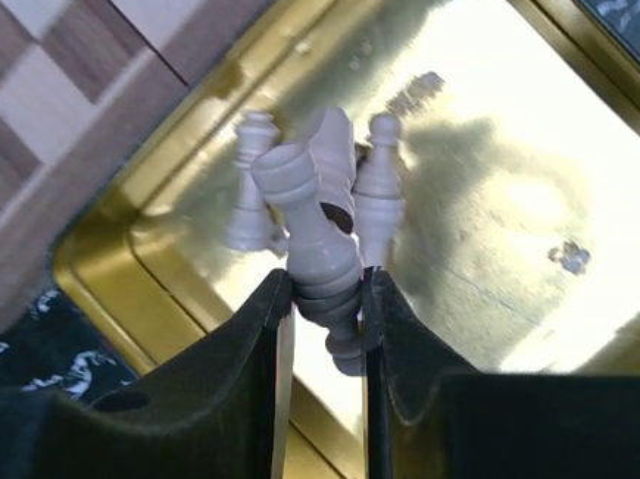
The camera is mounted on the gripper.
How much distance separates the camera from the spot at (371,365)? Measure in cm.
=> 9.2 centimeters
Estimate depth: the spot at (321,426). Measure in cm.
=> 24.6 centimeters
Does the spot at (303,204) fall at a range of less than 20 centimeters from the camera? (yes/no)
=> yes
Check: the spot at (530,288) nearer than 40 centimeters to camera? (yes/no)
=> yes
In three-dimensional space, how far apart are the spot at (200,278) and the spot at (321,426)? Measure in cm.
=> 7.3 centimeters
